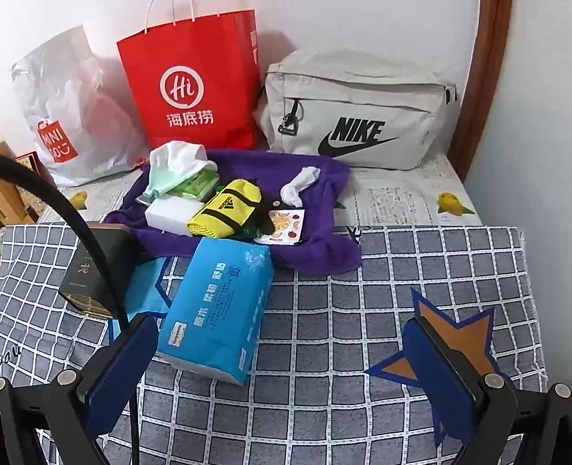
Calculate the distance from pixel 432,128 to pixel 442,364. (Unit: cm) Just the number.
51.2
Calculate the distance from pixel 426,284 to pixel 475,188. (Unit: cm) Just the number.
45.4
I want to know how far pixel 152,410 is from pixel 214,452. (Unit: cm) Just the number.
8.5
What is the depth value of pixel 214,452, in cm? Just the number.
23.1
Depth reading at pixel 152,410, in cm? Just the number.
25.7
